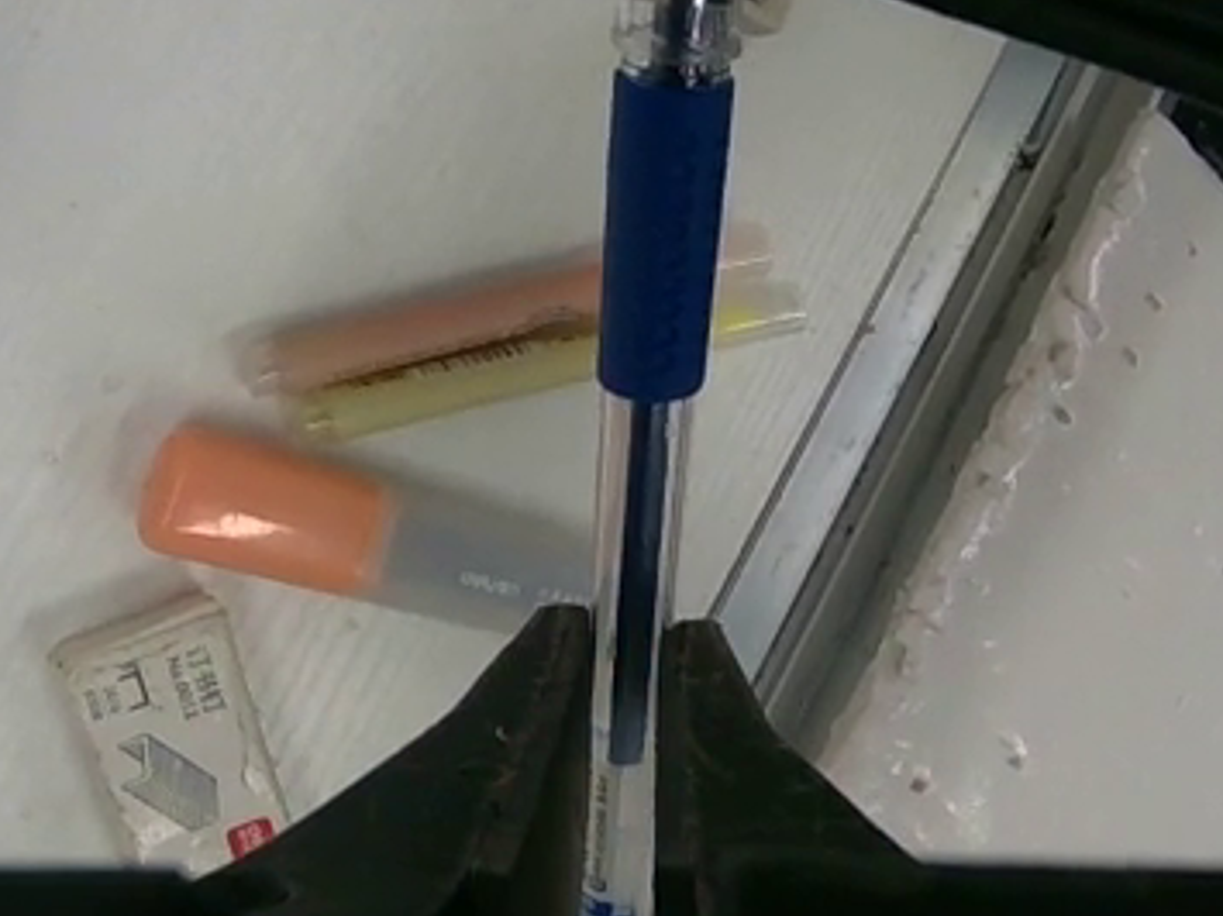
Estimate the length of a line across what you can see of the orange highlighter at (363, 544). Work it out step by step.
Actual span ~ 2.3 cm
Endpoints: (351, 597), (380, 480)
Apparent span = sqrt((380 - 351)**2 + (597 - 480)**2) = 121 px
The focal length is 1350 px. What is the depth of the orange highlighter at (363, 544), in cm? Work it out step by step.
Depth = focal length * actual span / apparent span = 1350 * 2.3 / 121 = 25.7 cm
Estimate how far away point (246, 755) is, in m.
0.253
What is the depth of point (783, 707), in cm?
34.7
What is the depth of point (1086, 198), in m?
0.368
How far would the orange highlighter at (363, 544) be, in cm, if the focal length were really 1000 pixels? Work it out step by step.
Depth = focal length * actual span / apparent span = 1000 * 2.3 / 121 = 19.0 cm
